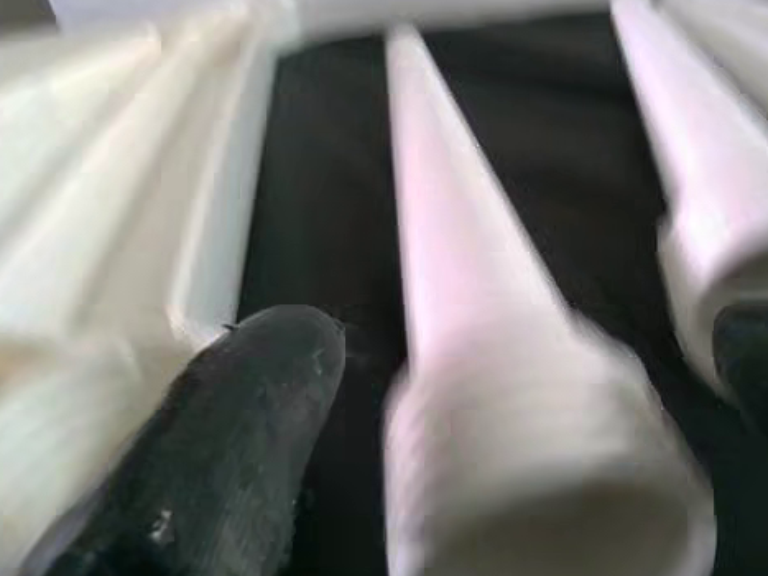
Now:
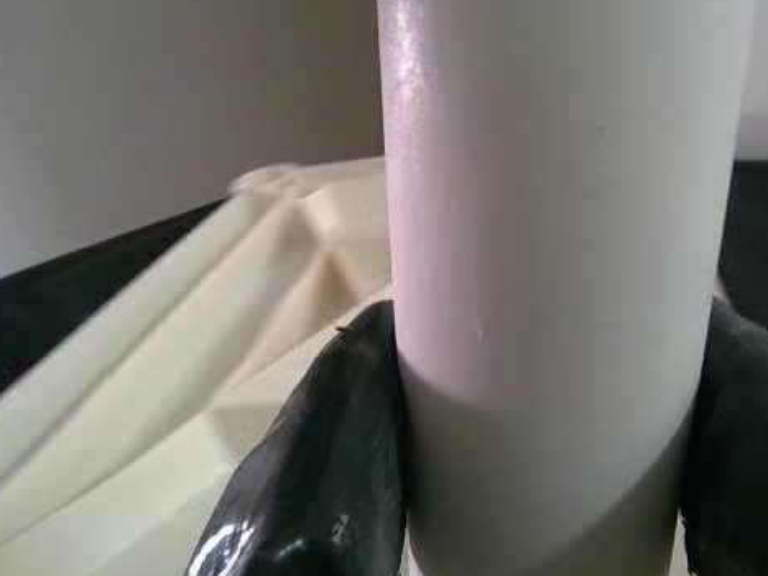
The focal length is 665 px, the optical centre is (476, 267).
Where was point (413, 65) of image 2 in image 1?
moved
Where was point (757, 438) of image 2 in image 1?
on the gripper
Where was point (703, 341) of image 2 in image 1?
on the gripper
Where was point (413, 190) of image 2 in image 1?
moved
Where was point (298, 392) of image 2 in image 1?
on the gripper
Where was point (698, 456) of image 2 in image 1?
on the gripper
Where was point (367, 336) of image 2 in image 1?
on the gripper
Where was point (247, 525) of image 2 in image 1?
on the gripper
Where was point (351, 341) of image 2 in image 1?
on the gripper
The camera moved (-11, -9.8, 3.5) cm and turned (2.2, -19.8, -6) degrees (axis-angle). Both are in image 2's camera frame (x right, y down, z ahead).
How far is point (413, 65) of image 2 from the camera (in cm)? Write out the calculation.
In image 1: it moved, so can't triangulate
Depth by eye ≈ 6.4 cm
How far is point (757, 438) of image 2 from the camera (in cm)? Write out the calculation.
In image 1: it moves with the camera, so can't triangulate
Depth by eye ≈ 6.3 cm
